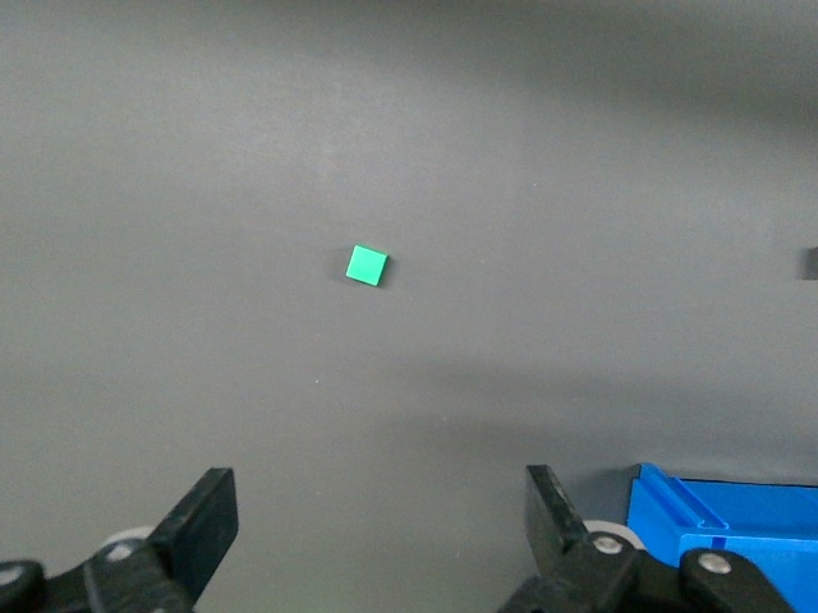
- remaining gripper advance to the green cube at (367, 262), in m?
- The green cube at (367, 262): 0.389 meters.
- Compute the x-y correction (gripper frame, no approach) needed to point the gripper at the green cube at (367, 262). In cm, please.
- It's 4.0 centimeters to the left and 8.3 centimeters up.
